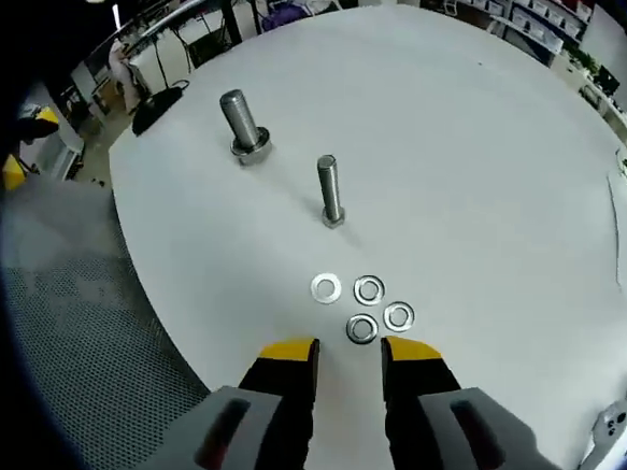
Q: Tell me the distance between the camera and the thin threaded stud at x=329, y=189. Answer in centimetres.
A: 12.0 centimetres
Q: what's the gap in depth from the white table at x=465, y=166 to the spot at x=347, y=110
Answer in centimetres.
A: 4.3 centimetres
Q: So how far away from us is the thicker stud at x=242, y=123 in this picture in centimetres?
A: 15.5 centimetres
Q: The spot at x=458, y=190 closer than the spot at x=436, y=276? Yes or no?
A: No
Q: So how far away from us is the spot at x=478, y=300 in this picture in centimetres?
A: 11.9 centimetres
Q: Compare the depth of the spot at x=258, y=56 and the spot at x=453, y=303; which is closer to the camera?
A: The spot at x=453, y=303
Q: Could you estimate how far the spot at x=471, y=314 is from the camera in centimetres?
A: 11.6 centimetres
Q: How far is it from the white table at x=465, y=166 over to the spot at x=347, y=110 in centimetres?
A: 12.6 centimetres
